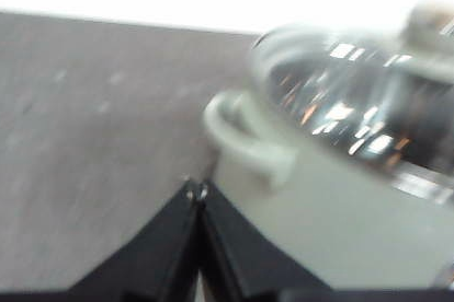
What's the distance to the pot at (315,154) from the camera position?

The distance from the camera to the pot at (315,154) is 276 mm.

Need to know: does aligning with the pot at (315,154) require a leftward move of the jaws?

no

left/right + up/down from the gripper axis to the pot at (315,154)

Aligning the claw with the pot at (315,154) in gripper coordinates takes 65 mm right and 56 mm down.

